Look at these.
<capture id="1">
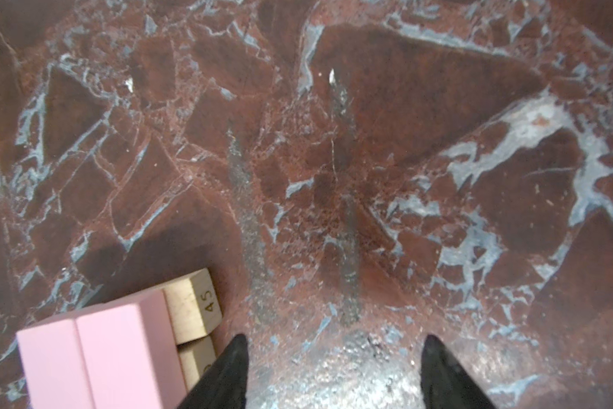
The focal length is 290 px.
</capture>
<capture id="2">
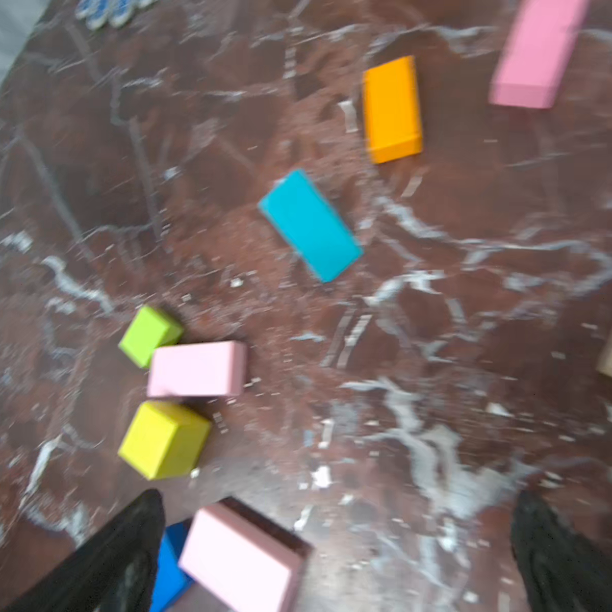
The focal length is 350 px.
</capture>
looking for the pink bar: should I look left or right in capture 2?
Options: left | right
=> right
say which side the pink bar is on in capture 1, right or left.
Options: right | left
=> left
